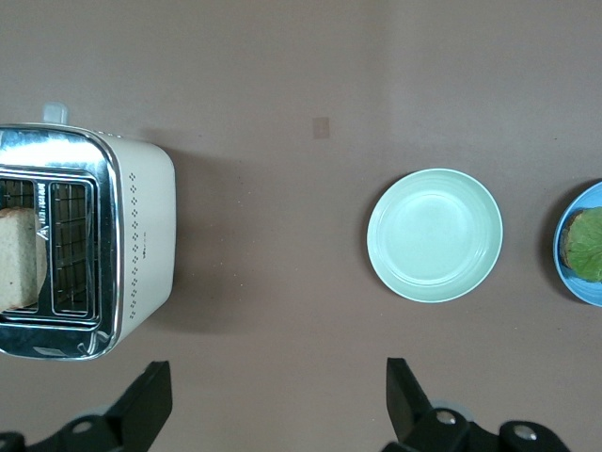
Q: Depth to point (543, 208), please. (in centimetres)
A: Approx. 54.7 cm
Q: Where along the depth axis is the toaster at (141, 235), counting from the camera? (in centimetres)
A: Approx. 41.5 cm
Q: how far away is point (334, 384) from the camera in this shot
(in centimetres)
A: Approx. 58.9 cm
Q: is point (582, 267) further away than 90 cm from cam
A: No
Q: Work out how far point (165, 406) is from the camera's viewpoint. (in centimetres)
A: Approx. 14.4 cm
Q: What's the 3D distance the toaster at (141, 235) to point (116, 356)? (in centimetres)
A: Approx. 28.3 cm
